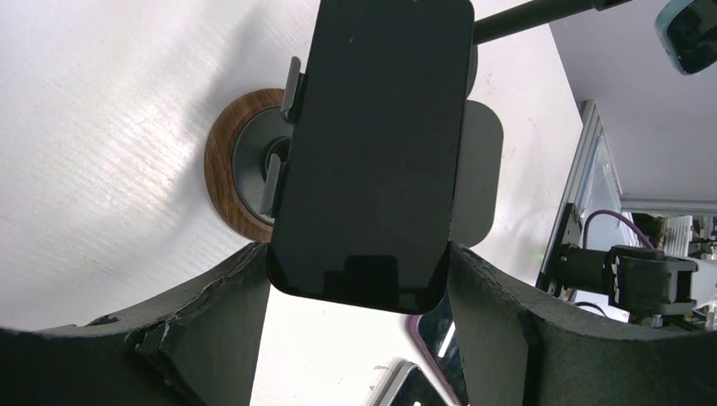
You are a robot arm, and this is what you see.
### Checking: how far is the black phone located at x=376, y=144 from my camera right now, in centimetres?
14.9 cm

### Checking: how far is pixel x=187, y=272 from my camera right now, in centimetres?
19.2 cm

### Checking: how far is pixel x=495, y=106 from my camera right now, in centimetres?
40.4 cm

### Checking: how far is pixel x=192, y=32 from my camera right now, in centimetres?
18.8 cm

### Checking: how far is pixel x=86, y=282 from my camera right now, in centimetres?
16.3 cm

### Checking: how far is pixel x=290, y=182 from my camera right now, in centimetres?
14.8 cm

